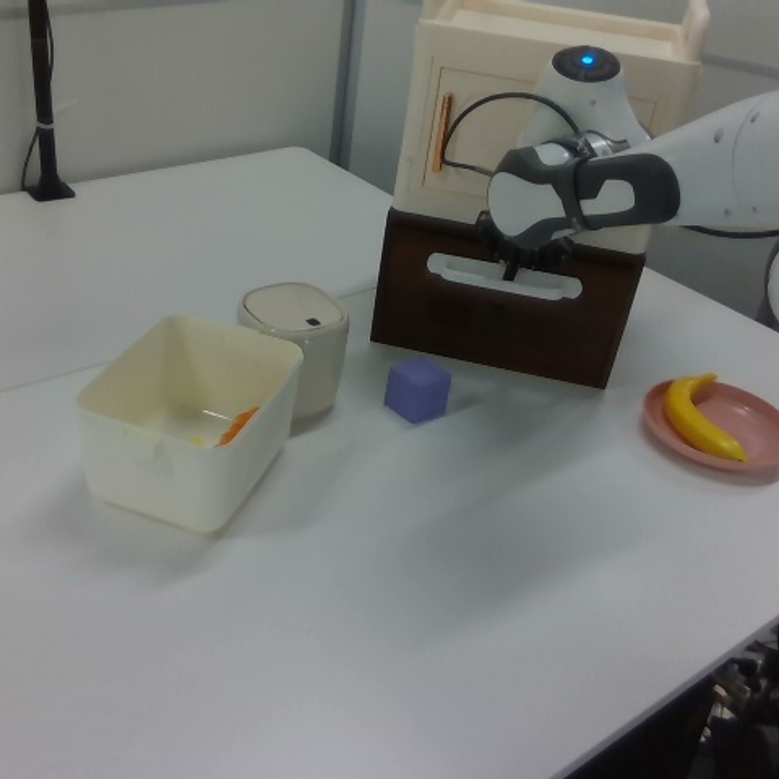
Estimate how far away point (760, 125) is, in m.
0.746
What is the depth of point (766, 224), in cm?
77.9
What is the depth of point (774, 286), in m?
0.675
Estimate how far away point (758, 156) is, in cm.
74.2
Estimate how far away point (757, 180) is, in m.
0.748
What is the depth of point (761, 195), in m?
0.751
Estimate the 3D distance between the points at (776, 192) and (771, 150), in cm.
3.1
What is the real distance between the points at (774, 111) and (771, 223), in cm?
8.5
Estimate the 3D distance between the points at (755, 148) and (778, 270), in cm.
12.6
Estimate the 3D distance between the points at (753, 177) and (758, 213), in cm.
3.3
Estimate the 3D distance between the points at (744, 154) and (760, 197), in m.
0.035
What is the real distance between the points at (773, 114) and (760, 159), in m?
0.035
